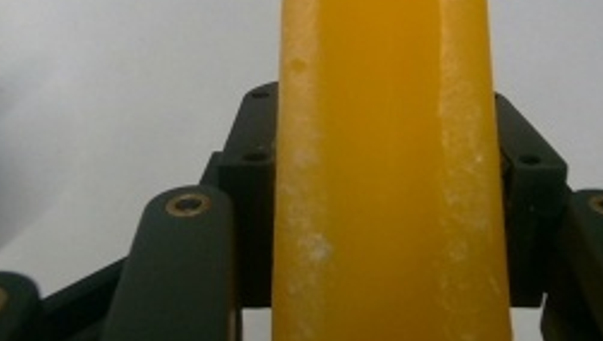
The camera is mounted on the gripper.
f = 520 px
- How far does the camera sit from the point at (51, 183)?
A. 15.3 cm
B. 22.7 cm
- B
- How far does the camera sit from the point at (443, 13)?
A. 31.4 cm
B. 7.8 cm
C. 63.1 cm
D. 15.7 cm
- B
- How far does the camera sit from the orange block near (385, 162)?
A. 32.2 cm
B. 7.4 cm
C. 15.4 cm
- B
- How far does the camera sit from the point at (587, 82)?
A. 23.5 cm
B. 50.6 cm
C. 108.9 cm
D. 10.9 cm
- A
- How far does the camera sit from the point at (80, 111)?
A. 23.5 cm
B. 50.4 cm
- A
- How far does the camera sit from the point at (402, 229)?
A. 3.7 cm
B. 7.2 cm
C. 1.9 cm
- B
